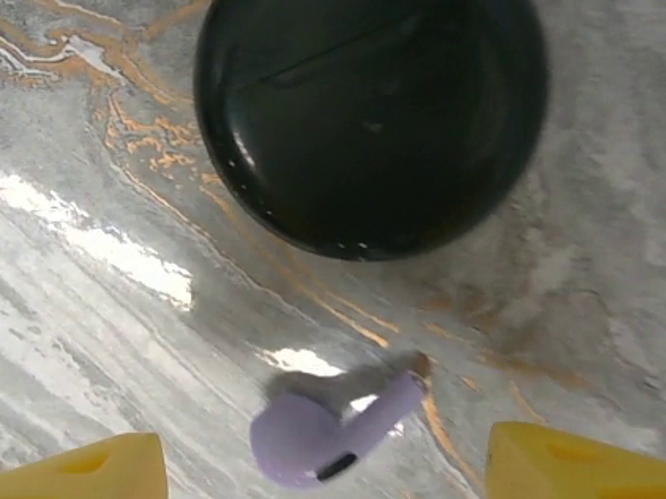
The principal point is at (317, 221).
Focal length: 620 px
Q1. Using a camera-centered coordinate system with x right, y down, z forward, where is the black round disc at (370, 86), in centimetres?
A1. (0.7, -1.8, 8.0)

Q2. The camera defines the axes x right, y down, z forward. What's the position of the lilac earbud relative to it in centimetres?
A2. (-0.3, 4.2, 11.4)

